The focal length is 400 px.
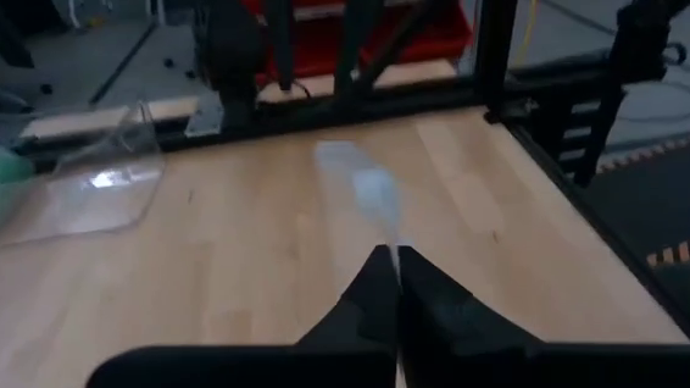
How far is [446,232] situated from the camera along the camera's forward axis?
1.298ft

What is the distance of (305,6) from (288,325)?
162.5 cm

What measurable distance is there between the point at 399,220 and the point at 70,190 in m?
0.425

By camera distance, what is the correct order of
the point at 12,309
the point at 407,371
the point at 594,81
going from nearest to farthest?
the point at 407,371 → the point at 12,309 → the point at 594,81

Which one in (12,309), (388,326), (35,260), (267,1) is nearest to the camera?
(388,326)

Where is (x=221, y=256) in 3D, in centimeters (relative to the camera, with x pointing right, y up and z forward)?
(-12.5, -6.4, 40.4)

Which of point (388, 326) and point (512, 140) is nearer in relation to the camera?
point (388, 326)

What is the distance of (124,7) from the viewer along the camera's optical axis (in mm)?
4054

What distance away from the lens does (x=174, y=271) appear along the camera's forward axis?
15.54 inches

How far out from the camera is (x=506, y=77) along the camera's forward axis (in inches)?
23.46

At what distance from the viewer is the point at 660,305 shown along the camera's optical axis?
1.009 feet

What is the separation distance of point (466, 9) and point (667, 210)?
125.4cm

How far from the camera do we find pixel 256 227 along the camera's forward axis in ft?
1.412

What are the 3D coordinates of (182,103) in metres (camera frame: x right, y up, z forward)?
(-0.273, 0.152, 0.671)

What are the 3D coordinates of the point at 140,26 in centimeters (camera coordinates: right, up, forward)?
(-198.6, 163.3, 389.3)

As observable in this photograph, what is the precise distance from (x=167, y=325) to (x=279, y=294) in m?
0.099

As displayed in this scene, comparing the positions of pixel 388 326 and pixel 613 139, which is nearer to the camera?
pixel 388 326

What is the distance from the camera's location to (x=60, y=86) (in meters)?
2.885

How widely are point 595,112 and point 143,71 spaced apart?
3166 millimetres

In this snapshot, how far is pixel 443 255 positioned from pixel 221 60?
35.7 centimetres

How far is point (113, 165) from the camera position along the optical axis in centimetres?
55.3

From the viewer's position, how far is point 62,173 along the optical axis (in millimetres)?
549
